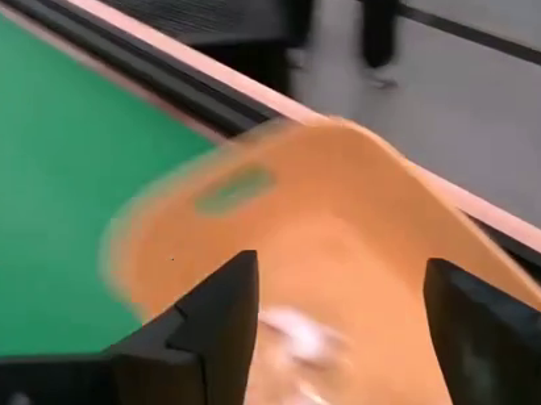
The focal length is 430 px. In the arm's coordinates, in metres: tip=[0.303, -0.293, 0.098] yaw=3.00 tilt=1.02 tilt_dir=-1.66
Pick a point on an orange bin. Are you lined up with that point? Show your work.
Orange bin: pixel (300, 341)
Going straight down, the gripper lands at: (346, 367)
Offset right in the image ≈ -0.019 m
Offset up in the image ≈ 0.009 m
Image right, in the arm's axes = (cos(yaw), sin(yaw)) = (cos(3.00), sin(3.00)) = (-0.990, 0.141)
Image up, in the arm's axes = (-sin(yaw), cos(yaw)) = (-0.141, -0.990)
Move = offset right × image right + offset up × image up = -0.019 × (-0.990, 0.141) + 0.009 × (-0.141, -0.990) = (0.018, -0.012) m
Target = tip + move = (0.303, -0.293) + (0.018, -0.012) = (0.321, -0.305) m
Distance to move = √(0.018² + (-0.012)²) = 0.022 m
Lined up (within 0.02 m)? 0.022 ≥ 0.02, so no
